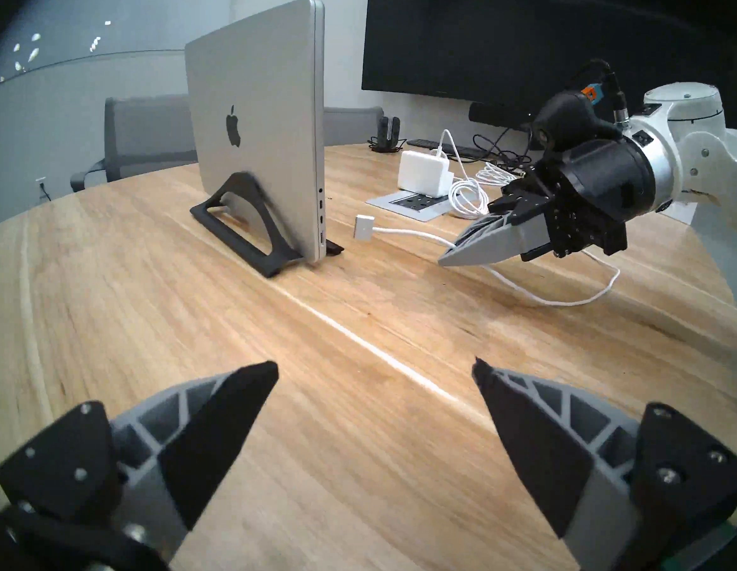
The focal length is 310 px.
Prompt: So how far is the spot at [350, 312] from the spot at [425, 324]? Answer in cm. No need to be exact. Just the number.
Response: 7

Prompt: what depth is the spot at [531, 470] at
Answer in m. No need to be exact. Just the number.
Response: 0.07

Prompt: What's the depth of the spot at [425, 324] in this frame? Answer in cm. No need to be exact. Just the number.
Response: 26

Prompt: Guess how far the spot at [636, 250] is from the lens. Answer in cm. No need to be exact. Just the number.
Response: 47

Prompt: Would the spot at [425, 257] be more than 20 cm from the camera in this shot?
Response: Yes.

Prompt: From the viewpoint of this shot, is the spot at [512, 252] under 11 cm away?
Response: No.

